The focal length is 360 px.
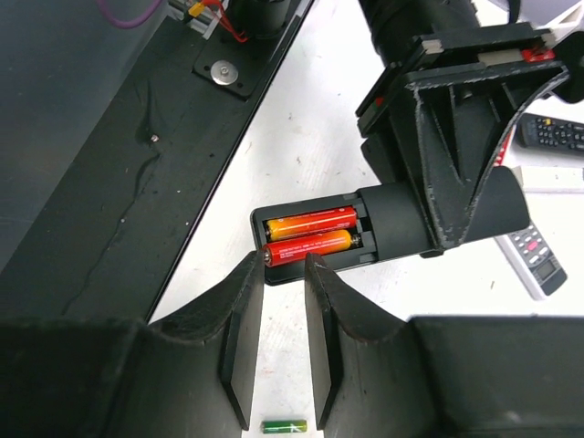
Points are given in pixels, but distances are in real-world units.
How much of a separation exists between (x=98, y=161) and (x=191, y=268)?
0.14 metres

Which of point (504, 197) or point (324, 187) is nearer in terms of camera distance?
point (504, 197)

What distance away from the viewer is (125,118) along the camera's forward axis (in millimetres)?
371

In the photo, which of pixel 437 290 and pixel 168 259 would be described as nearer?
pixel 168 259

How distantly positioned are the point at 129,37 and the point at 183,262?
0.25 metres

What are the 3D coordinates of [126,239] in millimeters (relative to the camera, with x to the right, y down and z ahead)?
(-160, 21, 350)

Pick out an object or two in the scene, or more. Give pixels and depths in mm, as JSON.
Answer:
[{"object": "white table", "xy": [301, 137], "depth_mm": 413}]

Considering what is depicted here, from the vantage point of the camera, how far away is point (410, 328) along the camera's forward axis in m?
0.03

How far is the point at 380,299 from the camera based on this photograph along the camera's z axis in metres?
0.40

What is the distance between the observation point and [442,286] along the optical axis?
419 millimetres

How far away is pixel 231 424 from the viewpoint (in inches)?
3.06

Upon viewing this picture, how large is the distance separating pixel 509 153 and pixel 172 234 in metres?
0.43

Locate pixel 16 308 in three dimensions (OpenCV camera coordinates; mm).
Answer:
(-245, 82, 319)

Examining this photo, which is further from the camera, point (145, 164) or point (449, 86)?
point (145, 164)

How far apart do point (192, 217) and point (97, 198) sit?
9.4 centimetres

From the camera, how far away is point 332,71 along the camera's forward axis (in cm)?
43.9

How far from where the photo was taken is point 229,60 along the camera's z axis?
403 millimetres

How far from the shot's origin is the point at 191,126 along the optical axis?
386mm
